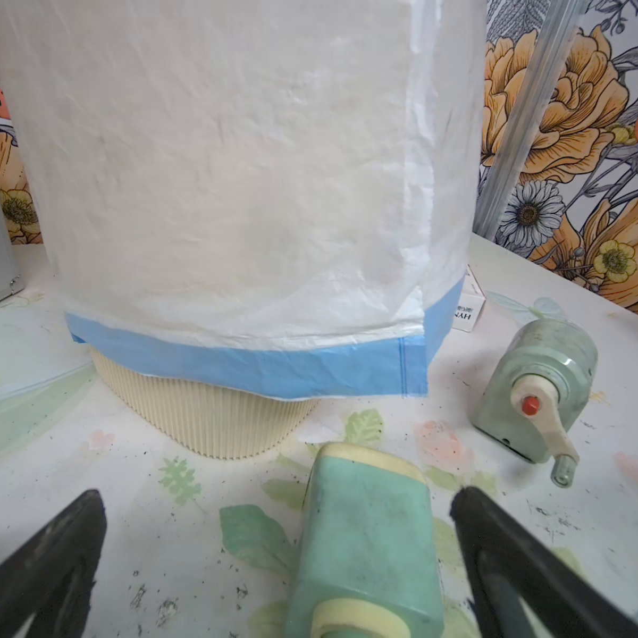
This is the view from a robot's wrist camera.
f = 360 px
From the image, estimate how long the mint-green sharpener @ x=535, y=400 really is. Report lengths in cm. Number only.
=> 10.2
